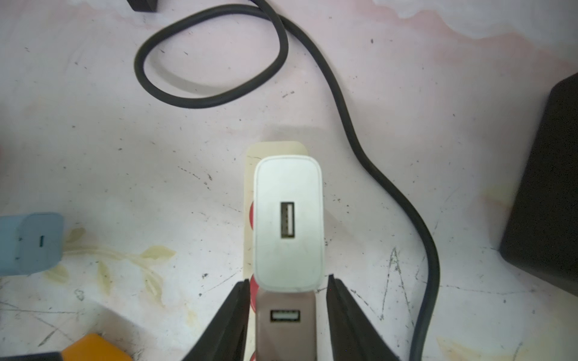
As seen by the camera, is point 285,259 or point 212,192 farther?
point 212,192

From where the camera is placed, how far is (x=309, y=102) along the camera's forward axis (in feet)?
0.574

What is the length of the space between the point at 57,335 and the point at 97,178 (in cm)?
11.8

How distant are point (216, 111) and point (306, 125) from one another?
80mm

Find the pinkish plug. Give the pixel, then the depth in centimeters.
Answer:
[286,337], 8.1 centimeters

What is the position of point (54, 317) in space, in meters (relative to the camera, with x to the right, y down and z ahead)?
(-0.186, 0.105, 0.162)

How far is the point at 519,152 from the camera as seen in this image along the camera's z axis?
0.160m

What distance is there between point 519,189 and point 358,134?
0.123m

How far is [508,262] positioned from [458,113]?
0.112 metres

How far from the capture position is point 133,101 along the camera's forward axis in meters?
0.183

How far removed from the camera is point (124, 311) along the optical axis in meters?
0.160

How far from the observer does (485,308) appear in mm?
148

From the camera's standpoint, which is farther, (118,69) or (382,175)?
(118,69)

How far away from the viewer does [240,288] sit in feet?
0.277

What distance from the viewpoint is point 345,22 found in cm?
18.3

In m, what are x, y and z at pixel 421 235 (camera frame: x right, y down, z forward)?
(0.104, 0.042, 0.155)

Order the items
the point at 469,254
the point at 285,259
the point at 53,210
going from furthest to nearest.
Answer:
the point at 53,210
the point at 469,254
the point at 285,259

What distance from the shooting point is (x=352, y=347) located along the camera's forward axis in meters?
0.064
